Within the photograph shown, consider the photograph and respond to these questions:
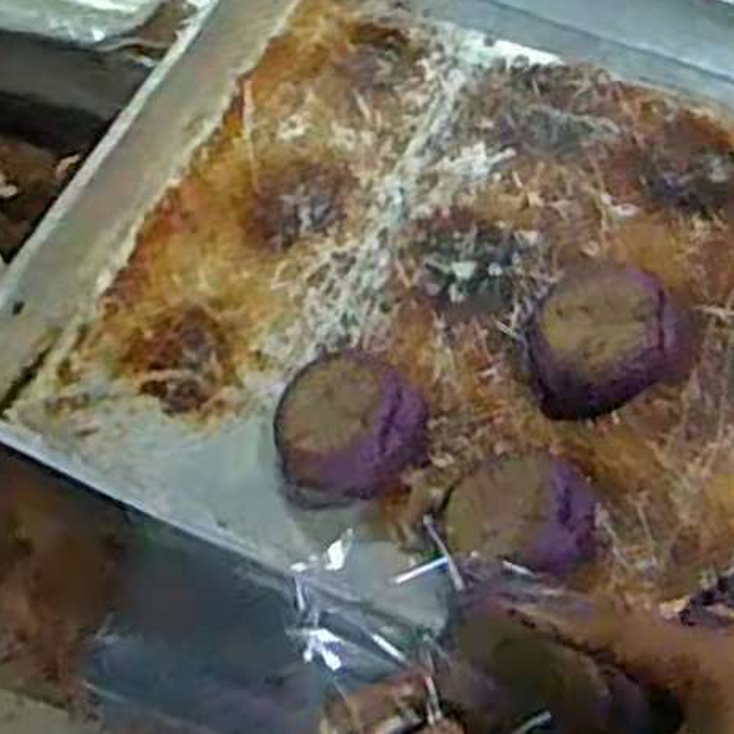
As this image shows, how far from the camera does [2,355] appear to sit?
69.4cm

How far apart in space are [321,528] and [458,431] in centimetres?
9.1

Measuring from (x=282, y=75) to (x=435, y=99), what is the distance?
101 mm

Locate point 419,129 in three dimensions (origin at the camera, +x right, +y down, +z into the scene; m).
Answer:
(0.033, -0.152, 0.733)

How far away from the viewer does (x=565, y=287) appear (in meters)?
0.655

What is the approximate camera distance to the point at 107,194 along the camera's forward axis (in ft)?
2.412

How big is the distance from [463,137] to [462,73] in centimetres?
4.8

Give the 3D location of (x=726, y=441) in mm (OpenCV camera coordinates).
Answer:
(201, 42, 637)

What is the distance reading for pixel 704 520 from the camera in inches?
24.45

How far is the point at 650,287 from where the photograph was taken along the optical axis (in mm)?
636

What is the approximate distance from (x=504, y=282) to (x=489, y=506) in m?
0.143

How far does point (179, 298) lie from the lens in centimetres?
70.3

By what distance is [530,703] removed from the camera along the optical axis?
0.449 m

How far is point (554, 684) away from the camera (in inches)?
17.43

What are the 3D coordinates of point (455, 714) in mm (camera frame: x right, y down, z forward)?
(35, 129, 460)

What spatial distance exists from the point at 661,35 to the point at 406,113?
0.177m

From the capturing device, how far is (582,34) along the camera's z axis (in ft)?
2.444
